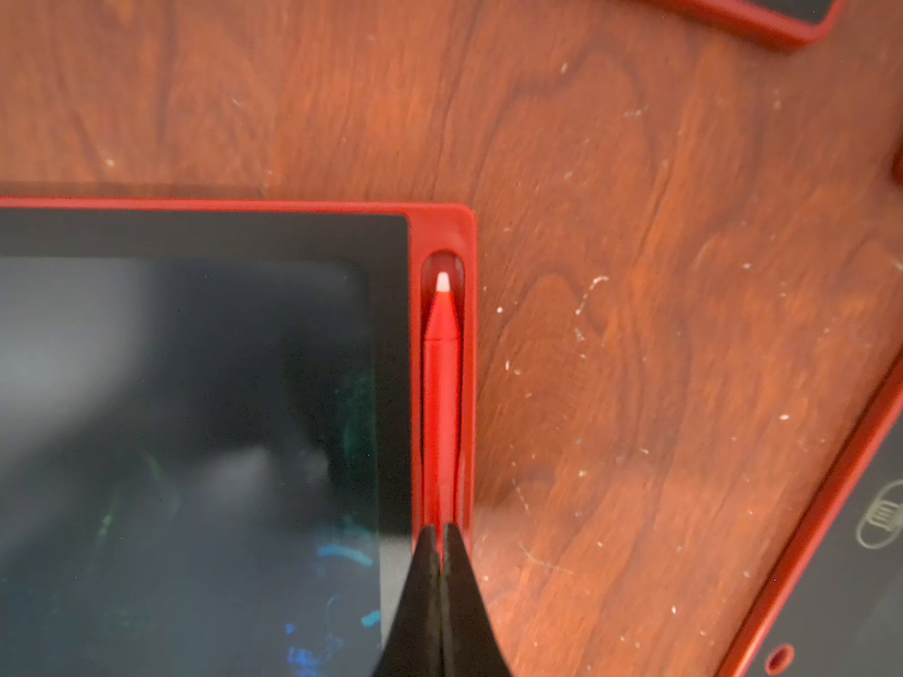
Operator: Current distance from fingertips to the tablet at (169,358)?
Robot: ~3.1 inches
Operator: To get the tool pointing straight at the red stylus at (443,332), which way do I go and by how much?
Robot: Left: 0.1 inches and up: 2.0 inches
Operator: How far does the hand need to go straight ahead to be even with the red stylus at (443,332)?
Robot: ~0.5 inches
